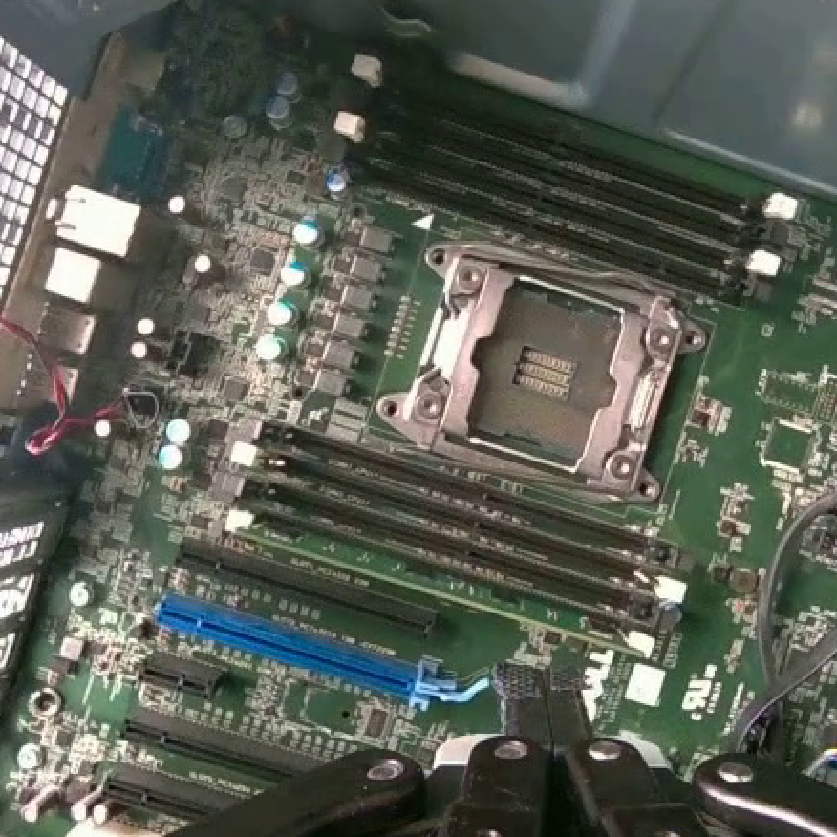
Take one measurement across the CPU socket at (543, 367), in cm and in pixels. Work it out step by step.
Physical size ≈ 8.4 cm
Edge pixels: (430, 334), (660, 403)
Apparent size = √((660 - 430)² + (403 - 334)²) = 240 px
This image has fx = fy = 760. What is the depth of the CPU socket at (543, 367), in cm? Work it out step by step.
Depth = focal length × physical size / apparent size = 760 × 8.4 / 240 = 26.6 cm
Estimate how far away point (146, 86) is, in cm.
23.9
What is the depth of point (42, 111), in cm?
21.6
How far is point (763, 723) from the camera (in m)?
0.26
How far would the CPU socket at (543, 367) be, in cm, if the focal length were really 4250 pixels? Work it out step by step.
Depth = focal length × physical size / apparent size = 4250 × 8.4 / 240 = 148.8 cm
